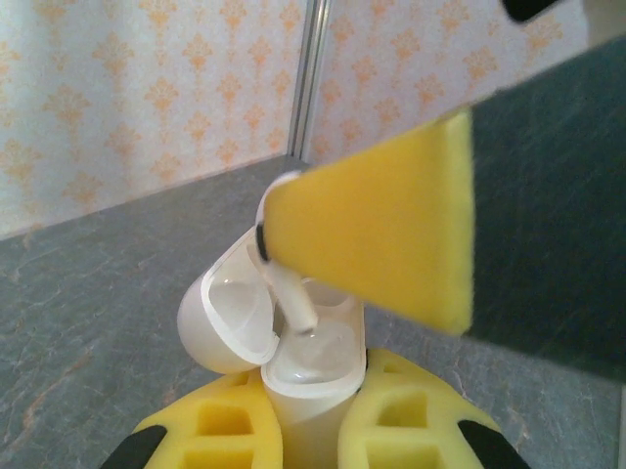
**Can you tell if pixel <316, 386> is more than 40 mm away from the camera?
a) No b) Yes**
b

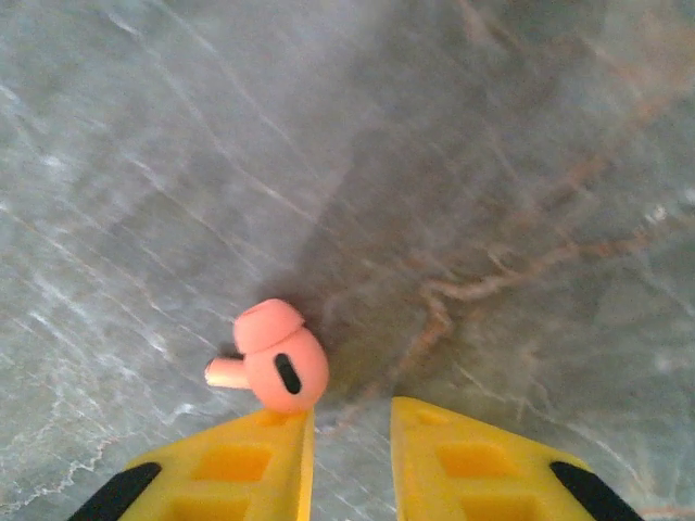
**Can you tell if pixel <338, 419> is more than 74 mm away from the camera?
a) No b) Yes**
b

